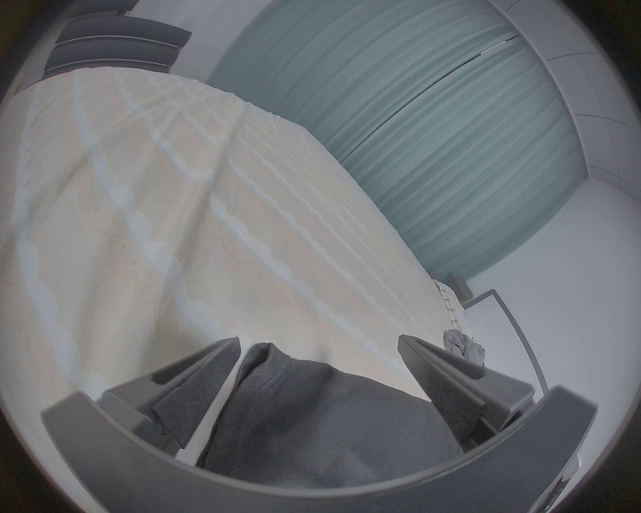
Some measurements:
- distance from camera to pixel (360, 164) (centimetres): 117.7
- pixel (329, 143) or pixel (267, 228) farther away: pixel (329, 143)
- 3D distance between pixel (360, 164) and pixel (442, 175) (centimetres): 63.1
